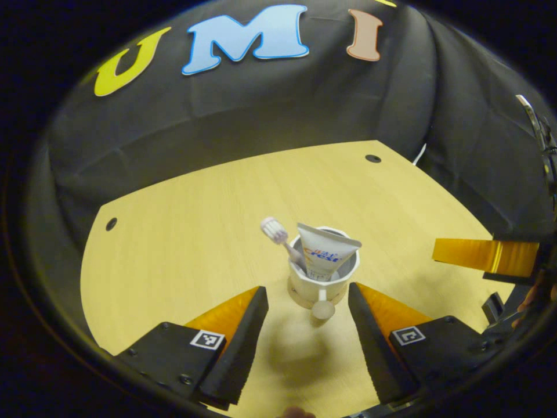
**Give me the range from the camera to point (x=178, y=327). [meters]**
0.068 m.

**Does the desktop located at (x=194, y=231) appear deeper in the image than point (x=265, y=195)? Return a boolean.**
False

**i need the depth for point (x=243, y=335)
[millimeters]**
76 mm.

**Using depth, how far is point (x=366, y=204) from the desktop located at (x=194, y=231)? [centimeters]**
40.2 cm.

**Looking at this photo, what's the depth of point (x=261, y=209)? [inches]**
16.3 in.

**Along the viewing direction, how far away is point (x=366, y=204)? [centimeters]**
39.3 cm.

